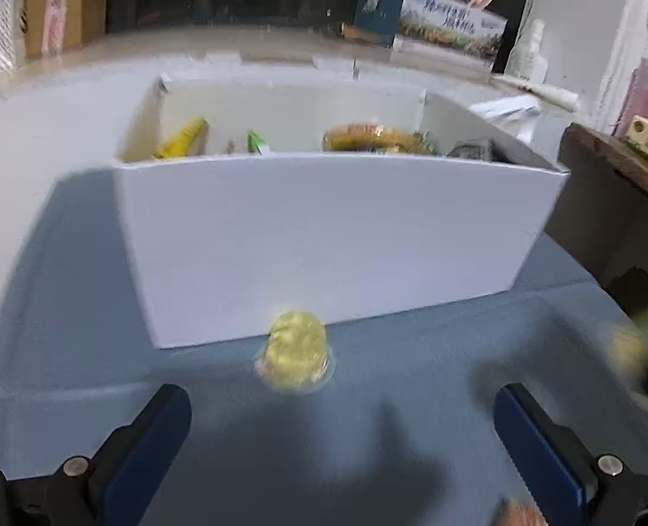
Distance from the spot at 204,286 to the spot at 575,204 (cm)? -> 88.8 centimetres
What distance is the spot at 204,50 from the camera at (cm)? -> 38.5 centimetres
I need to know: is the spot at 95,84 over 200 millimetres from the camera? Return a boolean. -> true
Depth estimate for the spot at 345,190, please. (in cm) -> 17.6 centimetres
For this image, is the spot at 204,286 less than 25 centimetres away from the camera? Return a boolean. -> true
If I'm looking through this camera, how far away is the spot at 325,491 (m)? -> 0.157 metres
